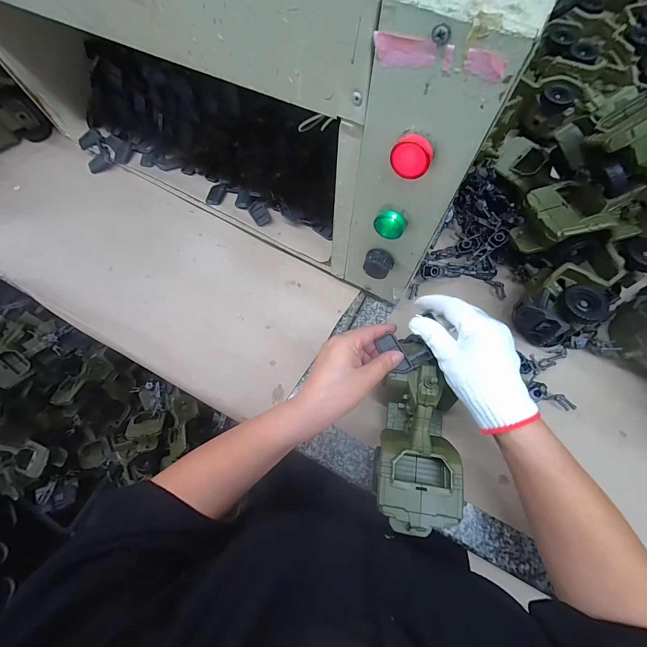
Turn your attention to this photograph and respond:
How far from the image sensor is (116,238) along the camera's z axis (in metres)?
0.486

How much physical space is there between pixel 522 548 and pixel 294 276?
16.23 inches

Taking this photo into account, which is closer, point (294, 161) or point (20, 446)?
point (294, 161)

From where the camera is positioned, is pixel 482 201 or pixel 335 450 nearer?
pixel 335 450

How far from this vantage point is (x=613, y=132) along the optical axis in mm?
280

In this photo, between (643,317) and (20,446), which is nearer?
(643,317)

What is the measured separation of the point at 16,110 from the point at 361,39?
67.8cm

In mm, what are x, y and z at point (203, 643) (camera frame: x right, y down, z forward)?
(-64, 170, 162)

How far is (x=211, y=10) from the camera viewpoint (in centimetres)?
21.2

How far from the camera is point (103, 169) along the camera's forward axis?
0.532 metres

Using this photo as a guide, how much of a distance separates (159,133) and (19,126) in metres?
0.261

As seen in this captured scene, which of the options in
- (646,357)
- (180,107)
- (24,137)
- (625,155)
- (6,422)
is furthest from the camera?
(6,422)

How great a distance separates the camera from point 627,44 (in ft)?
1.592

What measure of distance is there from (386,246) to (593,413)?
0.315 metres

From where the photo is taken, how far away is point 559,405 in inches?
13.85

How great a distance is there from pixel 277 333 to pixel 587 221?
374mm

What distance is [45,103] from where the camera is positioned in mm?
508

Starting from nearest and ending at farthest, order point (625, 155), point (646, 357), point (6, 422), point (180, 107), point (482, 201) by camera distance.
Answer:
point (625, 155) < point (646, 357) < point (482, 201) < point (180, 107) < point (6, 422)

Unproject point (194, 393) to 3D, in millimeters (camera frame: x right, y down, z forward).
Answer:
(-162, 88, 386)

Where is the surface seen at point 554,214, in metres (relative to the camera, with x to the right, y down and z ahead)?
(0.254, -0.119, 0.329)

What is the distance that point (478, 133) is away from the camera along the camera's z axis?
0.186m

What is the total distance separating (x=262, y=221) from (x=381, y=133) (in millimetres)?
263

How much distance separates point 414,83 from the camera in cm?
18.2
